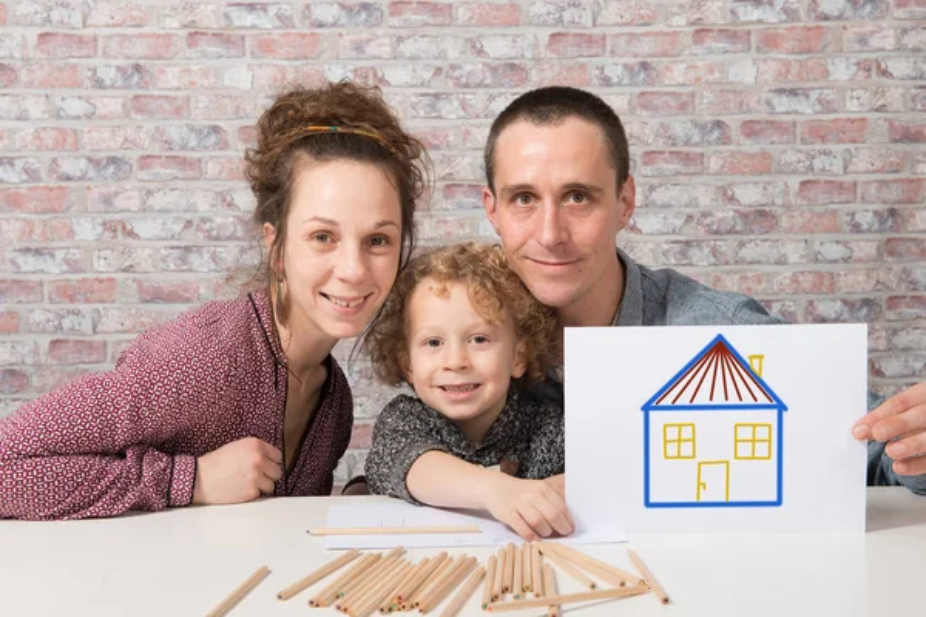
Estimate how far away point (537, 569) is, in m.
1.181
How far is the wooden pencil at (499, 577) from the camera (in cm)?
115.8
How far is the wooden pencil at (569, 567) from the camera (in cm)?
121.3
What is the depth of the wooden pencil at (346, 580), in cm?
114.0
